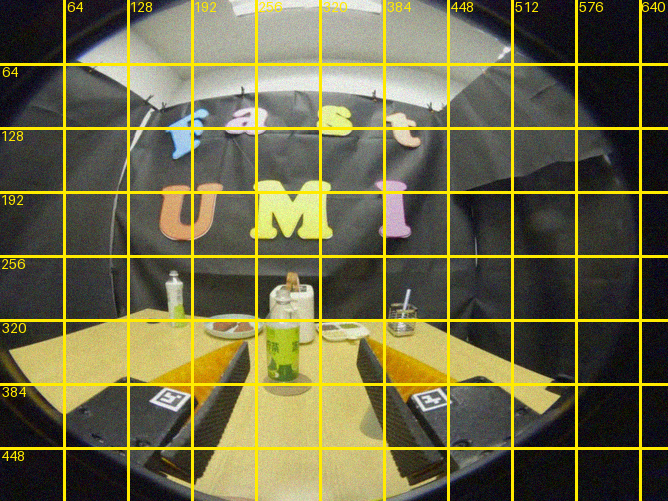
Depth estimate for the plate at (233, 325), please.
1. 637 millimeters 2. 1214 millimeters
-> 1
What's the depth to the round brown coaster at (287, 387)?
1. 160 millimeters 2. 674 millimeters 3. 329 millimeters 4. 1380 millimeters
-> 3
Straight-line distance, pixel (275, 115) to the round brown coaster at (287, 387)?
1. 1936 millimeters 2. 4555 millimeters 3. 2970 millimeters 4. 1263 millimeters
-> 4
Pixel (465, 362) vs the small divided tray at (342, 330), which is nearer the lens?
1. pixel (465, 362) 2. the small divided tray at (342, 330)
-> 1
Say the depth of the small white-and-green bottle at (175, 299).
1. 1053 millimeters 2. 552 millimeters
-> 2
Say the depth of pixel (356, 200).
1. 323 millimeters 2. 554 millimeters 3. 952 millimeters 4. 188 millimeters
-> 3
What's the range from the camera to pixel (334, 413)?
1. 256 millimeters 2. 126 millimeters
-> 1
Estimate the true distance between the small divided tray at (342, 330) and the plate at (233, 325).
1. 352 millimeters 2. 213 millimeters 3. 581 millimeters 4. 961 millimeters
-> 1
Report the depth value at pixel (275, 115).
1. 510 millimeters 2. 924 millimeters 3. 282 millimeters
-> 2
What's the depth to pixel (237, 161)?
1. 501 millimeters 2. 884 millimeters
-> 2
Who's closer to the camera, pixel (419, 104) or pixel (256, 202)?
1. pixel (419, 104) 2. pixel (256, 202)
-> 2
